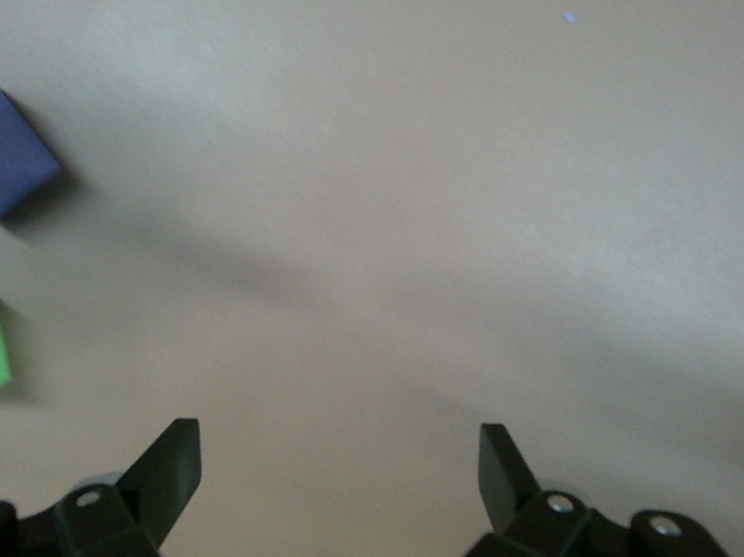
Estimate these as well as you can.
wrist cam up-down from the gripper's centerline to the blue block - Up by 11.1 cm.
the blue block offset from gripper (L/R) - Left by 18.5 cm.
